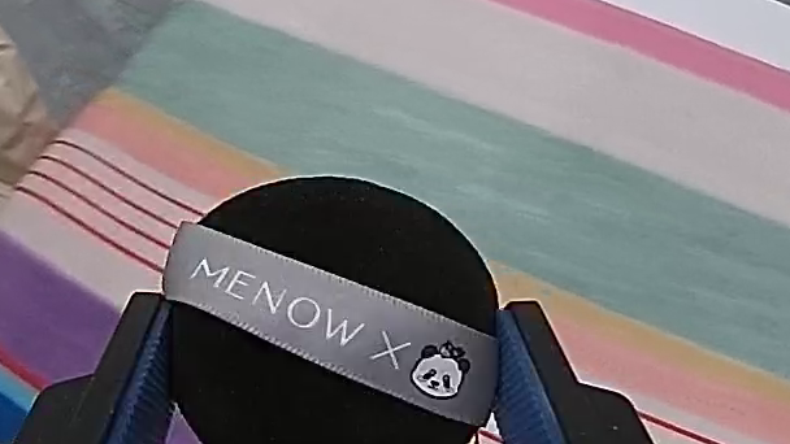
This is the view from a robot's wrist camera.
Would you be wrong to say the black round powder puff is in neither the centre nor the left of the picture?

Yes

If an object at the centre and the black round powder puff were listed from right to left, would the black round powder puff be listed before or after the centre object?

After

